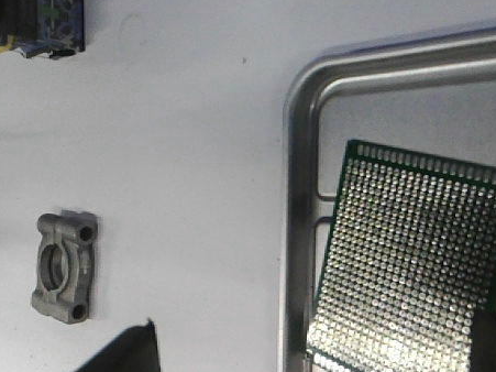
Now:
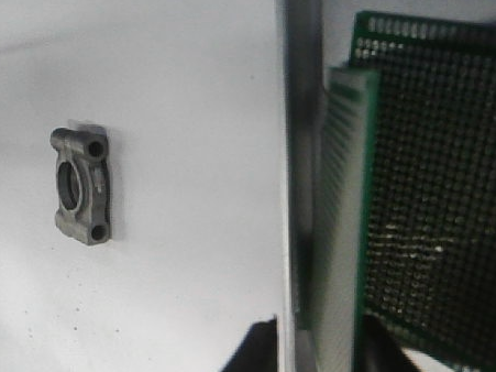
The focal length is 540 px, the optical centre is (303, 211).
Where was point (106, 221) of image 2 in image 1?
[86, 301]
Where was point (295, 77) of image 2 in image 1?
[295, 183]
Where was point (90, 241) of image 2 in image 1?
[70, 320]
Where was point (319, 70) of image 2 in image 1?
[313, 180]
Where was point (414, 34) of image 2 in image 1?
[393, 160]
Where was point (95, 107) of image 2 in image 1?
[87, 196]
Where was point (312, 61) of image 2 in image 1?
[309, 172]
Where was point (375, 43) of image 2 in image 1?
[362, 163]
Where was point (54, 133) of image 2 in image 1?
[42, 218]
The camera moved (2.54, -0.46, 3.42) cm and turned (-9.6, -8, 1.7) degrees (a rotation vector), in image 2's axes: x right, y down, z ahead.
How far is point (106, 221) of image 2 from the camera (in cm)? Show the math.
Same point in image 1: (86, 301)
Lens distortion: small
Without the rotation = (86, 301) rotated by (9.6, 8, -1.7) degrees = (173, 213)
Disparity in x = 173 − 106 = 67 px
Pixels from centre = 173 − 303 = -130 px
Depth = (focal length × move right − pixels from centre × move ahead) ÷ disparity = (540 × 2.54 − (-130) × 3.42) ÷ 67 = (1371.6 − (-444.6)) ÷ 67 = 1816.2 ÷ 67 = 27.1 cm
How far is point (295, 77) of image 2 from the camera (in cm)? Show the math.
Same point in image 1: (295, 183)
Lens distortion: small
Without the rotation = (295, 183) rotated by (9.6, 8, -1.7) degrees = (369, 89)
Disparity in x = 369 − 295 = 74 px
Pixels from centre = 369 − 303 = 66 px
Depth = (focal length × move right − pixels from centre × move ahead) ÷ disparity = (540 × 2.54 − 66 × 3.42) ÷ 74 = (1371.6 − 225.72) ÷ 74 = 1145.88 ÷ 74 = 15.5 cm
